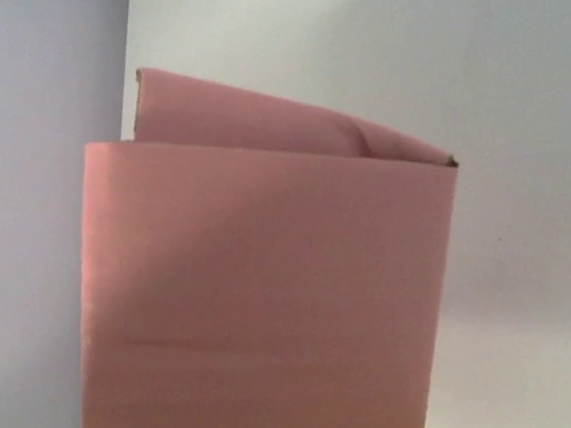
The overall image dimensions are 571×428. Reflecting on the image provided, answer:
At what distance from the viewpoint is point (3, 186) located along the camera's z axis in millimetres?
658

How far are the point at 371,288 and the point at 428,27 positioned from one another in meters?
0.20

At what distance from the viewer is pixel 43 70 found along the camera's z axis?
27.07 inches

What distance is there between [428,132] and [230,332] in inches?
7.39

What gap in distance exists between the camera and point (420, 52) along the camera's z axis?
0.776 ft

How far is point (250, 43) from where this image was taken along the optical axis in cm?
37.3

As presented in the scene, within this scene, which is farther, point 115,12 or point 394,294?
point 115,12

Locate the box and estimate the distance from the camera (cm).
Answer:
(264,336), 6.0 cm

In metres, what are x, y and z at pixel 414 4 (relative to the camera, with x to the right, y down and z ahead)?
(0.056, -0.092, 0.243)

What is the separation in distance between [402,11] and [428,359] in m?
0.21

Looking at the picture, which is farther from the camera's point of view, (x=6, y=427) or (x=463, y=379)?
(x=6, y=427)

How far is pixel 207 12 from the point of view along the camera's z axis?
1.448ft

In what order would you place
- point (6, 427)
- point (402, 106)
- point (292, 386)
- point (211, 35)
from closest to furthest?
1. point (292, 386)
2. point (402, 106)
3. point (211, 35)
4. point (6, 427)

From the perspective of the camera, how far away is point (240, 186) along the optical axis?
0.06m

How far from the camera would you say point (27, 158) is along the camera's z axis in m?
0.68

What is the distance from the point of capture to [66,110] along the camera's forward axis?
2.307 feet

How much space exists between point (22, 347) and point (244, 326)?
2.366 ft

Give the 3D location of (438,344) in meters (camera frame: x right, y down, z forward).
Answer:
(0.061, 0.053, 0.211)
